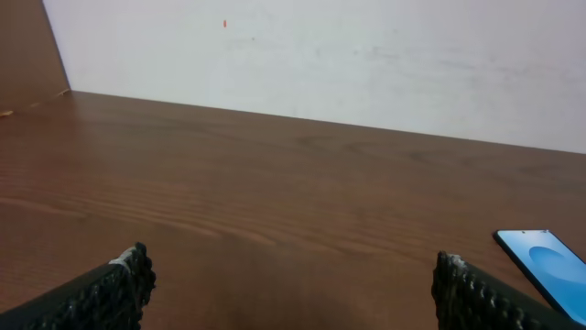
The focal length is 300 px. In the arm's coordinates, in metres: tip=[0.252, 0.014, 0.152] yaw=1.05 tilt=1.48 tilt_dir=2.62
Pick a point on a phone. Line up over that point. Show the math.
Phone: at (552, 266)
Going straight down, the gripper lands: below the picture
Gap right in the picture ≈ 0.291 m
Gap up in the picture ≈ 0.154 m
Picture right, in the arm's axes = (cos(yaw), sin(yaw)) = (cos(1.05), sin(1.05)) = (0.498, 0.867)
Picture up, in the arm's axes = (-sin(yaw), cos(yaw)) = (-0.867, 0.498)
Move = gap right × picture right + gap up × picture up = 0.291 × (0.498, 0.867) + 0.154 × (-0.867, 0.498) = (0.011, 0.329) m
Goal = tip + move = (0.252, 0.014) + (0.011, 0.329) = (0.263, 0.343) m
Distance to move = √(0.011² + 0.329²) = 0.329 m
Lined up before the move (within 0.02 m)? 0.329 ≥ 0.02, so no
